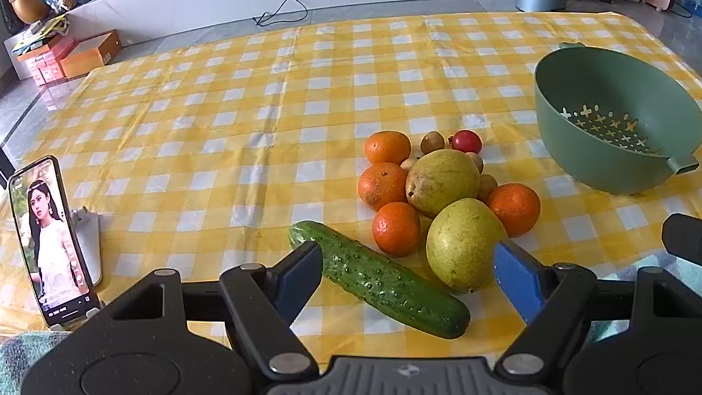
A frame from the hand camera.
The cucumber stays where it is. Does the empty green colander bowl at [619, 123] need to be moved left or right to reach it? Answer: left
Estimate the width of the cucumber: is it below 3 inches? (Y/N) Answer: Y
depth relative to the camera, the cucumber vs the empty green colander bowl at [619, 123]: farther or closer? Answer: closer
Judging by the image, which way, down or up, should the cucumber go to reach the empty green colander bowl at [619, 123]? Answer: up
